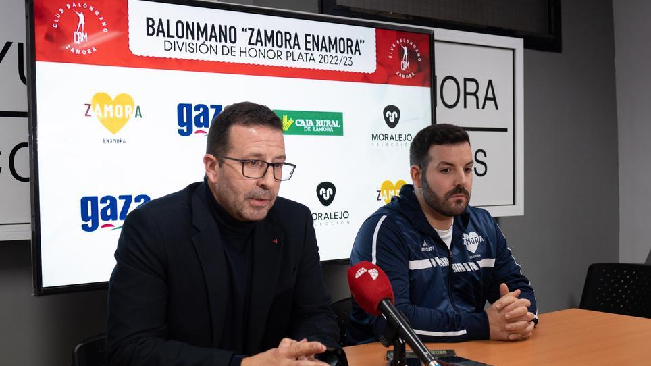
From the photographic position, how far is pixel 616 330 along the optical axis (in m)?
2.13

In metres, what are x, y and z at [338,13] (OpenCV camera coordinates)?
(0.07, -0.88, 3.49)

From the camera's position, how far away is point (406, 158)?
3288 mm

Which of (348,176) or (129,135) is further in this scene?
(348,176)

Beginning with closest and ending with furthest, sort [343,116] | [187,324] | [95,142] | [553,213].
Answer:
[187,324]
[95,142]
[343,116]
[553,213]

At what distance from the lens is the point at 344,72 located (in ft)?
10.2

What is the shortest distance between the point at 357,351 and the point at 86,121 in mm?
1331

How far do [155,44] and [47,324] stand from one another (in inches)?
47.2

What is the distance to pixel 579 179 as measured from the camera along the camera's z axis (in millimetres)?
4459

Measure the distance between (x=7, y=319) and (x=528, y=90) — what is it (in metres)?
3.21

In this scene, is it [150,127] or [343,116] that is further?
[343,116]

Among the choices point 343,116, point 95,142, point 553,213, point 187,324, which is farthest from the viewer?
point 553,213

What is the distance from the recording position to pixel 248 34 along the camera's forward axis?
9.35 feet

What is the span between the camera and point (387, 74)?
325 centimetres

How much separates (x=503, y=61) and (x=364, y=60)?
1051 millimetres

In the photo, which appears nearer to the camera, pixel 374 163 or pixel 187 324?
pixel 187 324

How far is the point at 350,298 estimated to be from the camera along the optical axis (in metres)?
2.70

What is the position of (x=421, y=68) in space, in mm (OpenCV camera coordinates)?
(481, -576, 3359)

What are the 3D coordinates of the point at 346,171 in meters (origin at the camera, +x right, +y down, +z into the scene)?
(0.10, -0.05, 3.09)

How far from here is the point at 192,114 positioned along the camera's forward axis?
8.90ft

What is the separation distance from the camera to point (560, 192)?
4379 millimetres

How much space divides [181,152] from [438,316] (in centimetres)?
124

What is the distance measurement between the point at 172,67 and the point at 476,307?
1.52 meters
